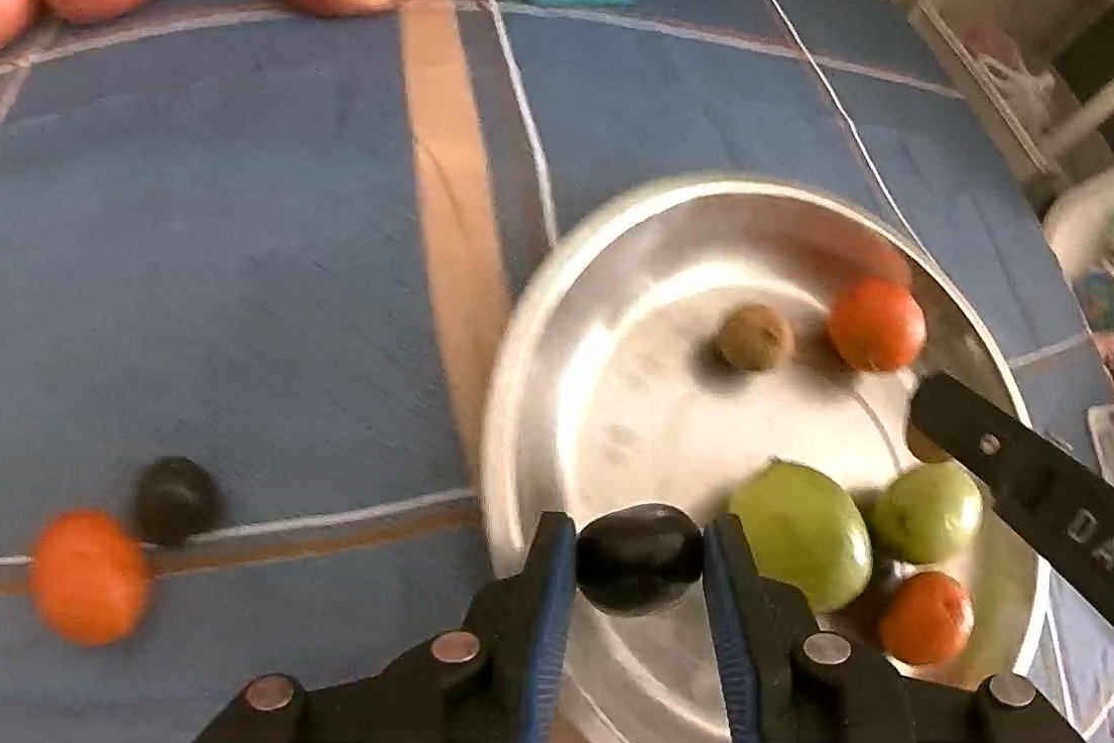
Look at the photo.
(1) Is the small brown fruit @ column 753, row 342 or the tangerine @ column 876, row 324 longer in real life?
Solution: The tangerine.
(2) The tangerine is the target. Which way does the dark fruit @ column 635, row 555 have to move in the image to reach it, right or left?
Solution: Right.
(3) Relative to where the dark fruit @ column 635, row 555 is in the frame, is the small brown fruit @ column 753, row 342 up or down?
Solution: Up.
(4) If the gripper picked up the tangerine, would it bring it closer to the camera or farther from the camera to place it at the dark fruit @ column 635, row 555?
Solution: Closer.
(5) Please state whether the tangerine is down or up from the dark fruit @ column 635, row 555 in the image frame.
Solution: Up.
(6) Would getting the small brown fruit @ column 753, row 342 to the dark fruit @ column 635, row 555 involve moving it closer to the camera or farther from the camera?
Solution: Closer.
(7) which way should the small brown fruit @ column 753, row 342 move sideways to be horizontally centered in the image? one word please.
Solution: Left.
